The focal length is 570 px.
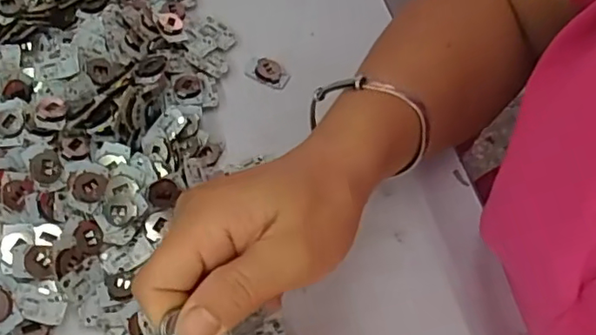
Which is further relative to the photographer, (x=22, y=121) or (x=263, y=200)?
(x=22, y=121)

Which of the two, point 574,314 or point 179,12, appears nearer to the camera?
point 574,314

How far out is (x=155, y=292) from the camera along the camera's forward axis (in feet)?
0.737

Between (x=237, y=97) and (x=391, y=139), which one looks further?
(x=237, y=97)

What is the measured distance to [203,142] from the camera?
14.16 inches

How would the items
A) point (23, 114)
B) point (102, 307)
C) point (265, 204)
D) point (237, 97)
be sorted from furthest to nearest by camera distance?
point (237, 97) > point (23, 114) > point (102, 307) > point (265, 204)

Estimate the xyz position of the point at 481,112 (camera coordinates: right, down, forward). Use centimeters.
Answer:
(10.8, -3.2, 37.3)

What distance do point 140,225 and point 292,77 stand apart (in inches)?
6.03

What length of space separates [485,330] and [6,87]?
1.045 feet

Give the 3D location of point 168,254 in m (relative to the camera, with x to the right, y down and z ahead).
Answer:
(-0.053, 0.035, 0.227)

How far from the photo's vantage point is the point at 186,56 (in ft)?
1.280

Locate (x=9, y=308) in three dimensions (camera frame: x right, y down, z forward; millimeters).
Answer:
(-152, 74, 279)

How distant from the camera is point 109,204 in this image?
12.57 inches

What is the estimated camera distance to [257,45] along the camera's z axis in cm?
41.5

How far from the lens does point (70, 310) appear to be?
0.297 meters

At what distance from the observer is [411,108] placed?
31.7cm

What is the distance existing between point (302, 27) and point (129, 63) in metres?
0.134

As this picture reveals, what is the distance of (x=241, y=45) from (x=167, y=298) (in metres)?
0.232

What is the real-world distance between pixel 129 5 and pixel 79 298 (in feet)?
0.680

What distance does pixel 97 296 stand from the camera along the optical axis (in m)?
0.302

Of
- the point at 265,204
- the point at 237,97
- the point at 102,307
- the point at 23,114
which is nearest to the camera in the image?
the point at 265,204

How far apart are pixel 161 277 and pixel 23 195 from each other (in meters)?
0.133

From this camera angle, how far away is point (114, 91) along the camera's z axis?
0.349 metres
